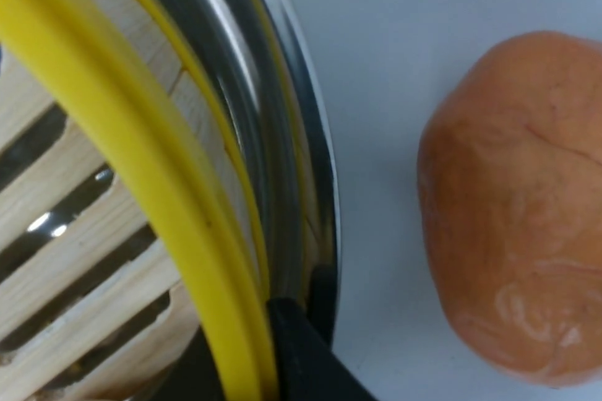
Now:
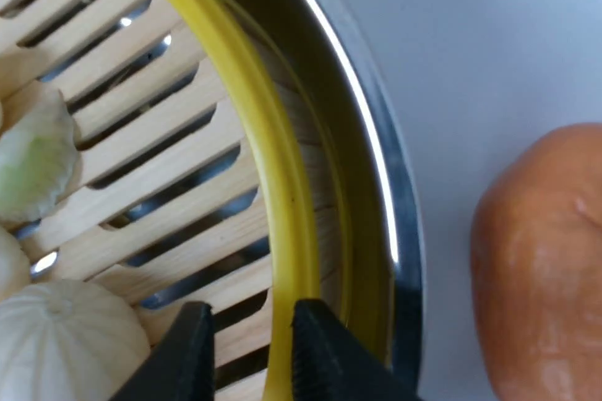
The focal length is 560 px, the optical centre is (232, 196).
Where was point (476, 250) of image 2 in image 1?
[422, 180]
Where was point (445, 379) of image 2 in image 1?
[405, 317]
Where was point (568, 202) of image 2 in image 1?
[510, 117]
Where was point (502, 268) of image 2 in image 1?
[447, 195]
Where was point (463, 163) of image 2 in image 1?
[408, 91]
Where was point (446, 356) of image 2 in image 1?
[404, 293]
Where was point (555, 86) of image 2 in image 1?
[497, 0]
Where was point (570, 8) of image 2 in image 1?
out of view
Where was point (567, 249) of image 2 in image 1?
[512, 167]
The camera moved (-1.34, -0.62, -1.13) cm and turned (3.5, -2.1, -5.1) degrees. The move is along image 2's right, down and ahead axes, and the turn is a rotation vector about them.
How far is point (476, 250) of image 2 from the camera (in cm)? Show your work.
Match in image 1: (422, 180)
Lens distortion: small
Corrected for the turn = (422, 180) rotated by (-3.5, 2.1, 5.1) degrees = (445, 232)
Parallax in x = 445 - 476 = -31 px
Pixels from centre = 445 - 232 = 213 px
Depth = (focal length × move right - pixels from centre × move ahead) / parallax = (560 × (-1.34) - 213 × (-1.13)) / (-31) = (-750.4 - (-240.69)) / (-31) = -509.71 / (-31) = 16.4 cm
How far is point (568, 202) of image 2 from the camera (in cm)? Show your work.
Match in image 1: (510, 117)
Lens distortion: small
Corrected for the turn = (510, 117) rotated by (-3.5, 2.1, 5.1) degrees = (539, 177)
Parallax in x = 539 - 568 = -29 px
Pixels from centre = 539 - 232 = 307 px
Depth = (focal length × move right - pixels from centre × move ahead) / parallax = (560 × (-1.34) - 307 × (-1.13)) / (-29) = (-750.4 - (-346.91)) / (-29) = -403.49 / (-29) = 13.9 cm
